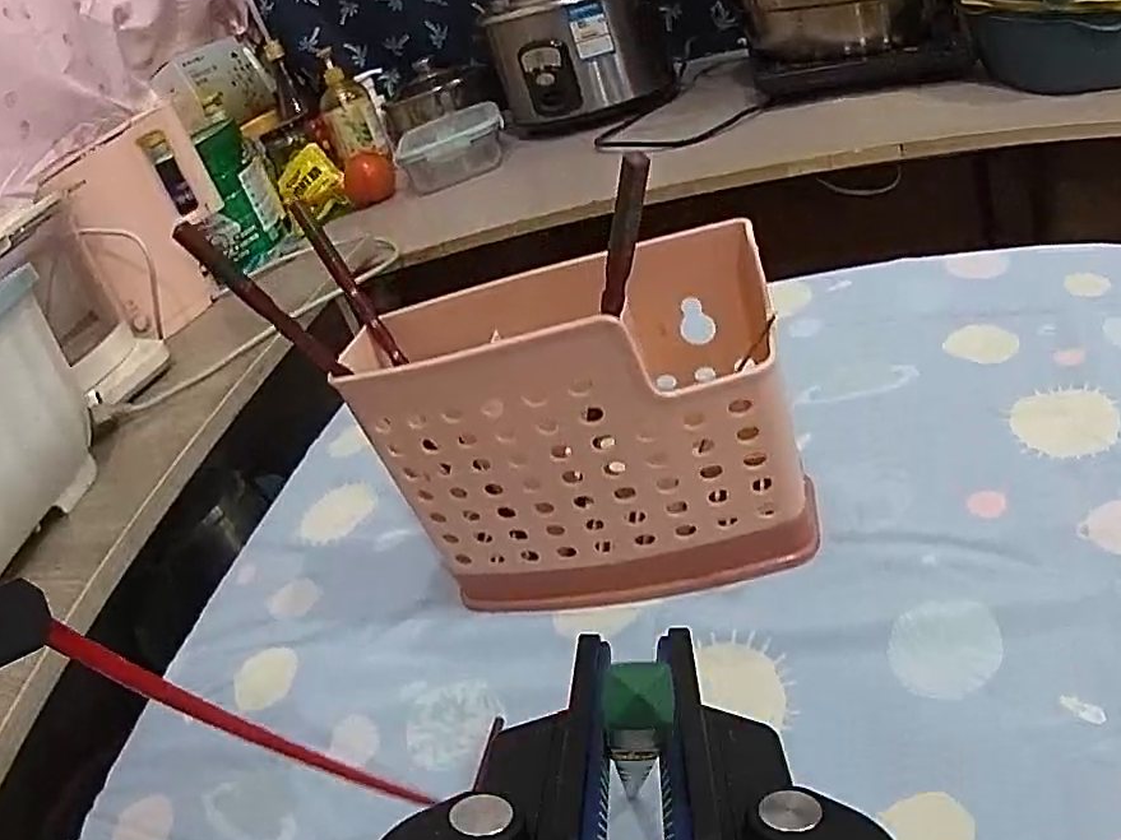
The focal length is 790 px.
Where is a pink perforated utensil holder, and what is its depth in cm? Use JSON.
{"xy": [570, 451], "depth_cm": 32.5}
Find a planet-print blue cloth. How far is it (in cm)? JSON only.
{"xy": [1094, 618], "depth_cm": 27.8}
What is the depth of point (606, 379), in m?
0.300
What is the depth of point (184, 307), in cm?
77.5
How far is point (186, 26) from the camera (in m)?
1.018
